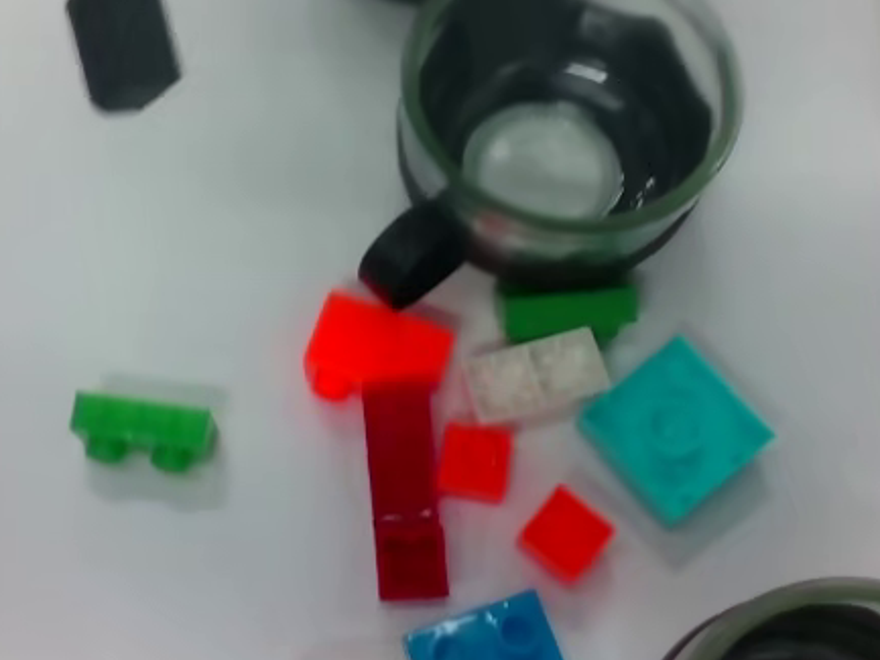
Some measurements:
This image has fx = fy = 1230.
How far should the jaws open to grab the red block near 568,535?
I'd estimate 1.6 centimeters.
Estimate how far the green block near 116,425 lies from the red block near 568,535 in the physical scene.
roughly 10.5 centimeters
